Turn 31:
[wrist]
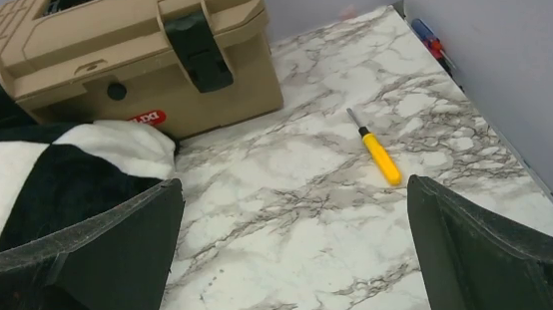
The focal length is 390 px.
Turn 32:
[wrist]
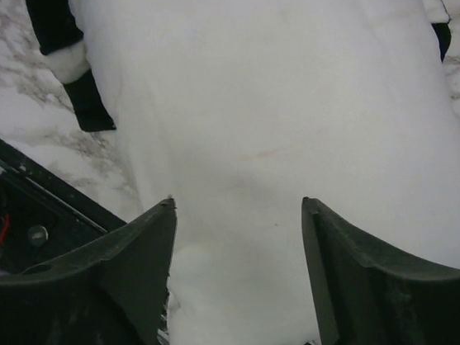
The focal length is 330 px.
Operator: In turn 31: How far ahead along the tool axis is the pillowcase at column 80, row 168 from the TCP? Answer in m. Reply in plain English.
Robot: Along the tool axis, the pillowcase at column 80, row 168 sits beyond the tool tip by 0.168 meters.
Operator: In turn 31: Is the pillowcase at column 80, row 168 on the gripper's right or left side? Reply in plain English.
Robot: The side of the gripper that the pillowcase at column 80, row 168 is on is the left.
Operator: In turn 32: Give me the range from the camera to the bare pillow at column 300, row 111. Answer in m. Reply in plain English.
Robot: The distance between the lens and the bare pillow at column 300, row 111 is 0.212 meters.
